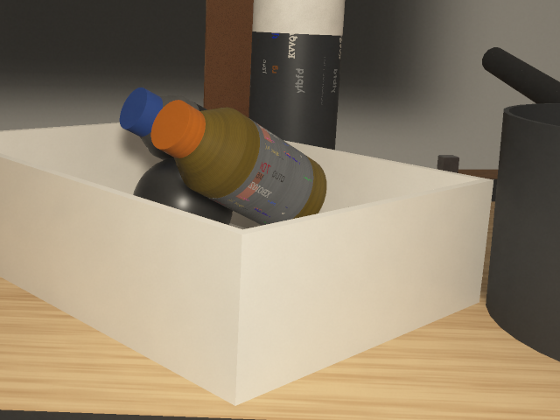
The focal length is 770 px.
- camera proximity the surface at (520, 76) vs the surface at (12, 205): The surface at (12, 205)
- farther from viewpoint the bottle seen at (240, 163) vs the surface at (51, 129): The surface at (51, 129)
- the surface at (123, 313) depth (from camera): 37.4 centimetres
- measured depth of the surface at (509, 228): 41.5 centimetres
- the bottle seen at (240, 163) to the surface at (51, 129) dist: 19.7 centimetres
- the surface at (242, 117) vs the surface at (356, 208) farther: The surface at (242, 117)
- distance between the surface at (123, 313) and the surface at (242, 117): 13.7 centimetres
